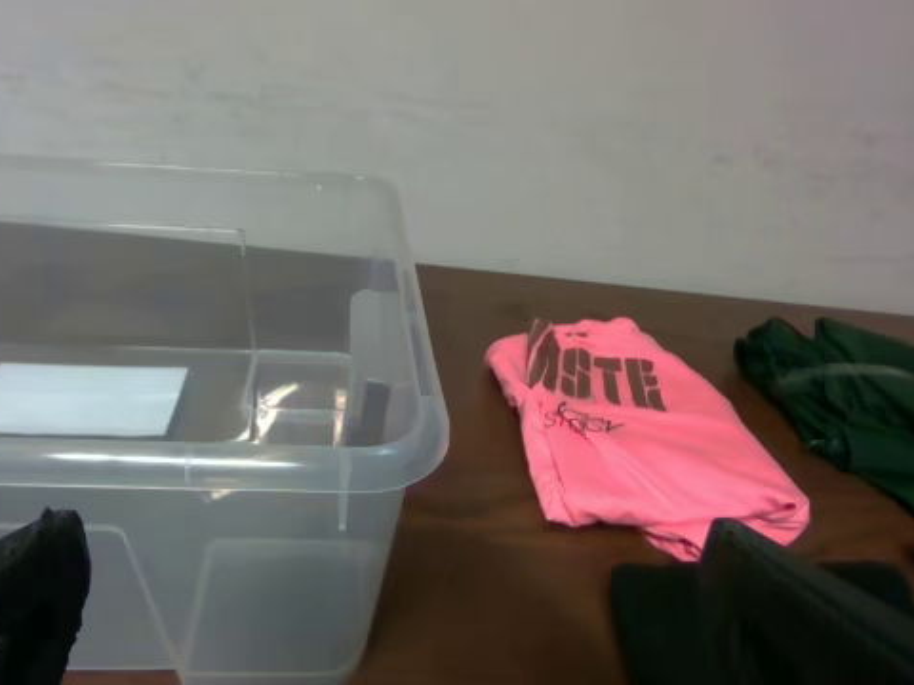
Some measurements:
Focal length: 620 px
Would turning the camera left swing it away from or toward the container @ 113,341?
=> Toward
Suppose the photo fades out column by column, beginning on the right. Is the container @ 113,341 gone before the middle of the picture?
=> No
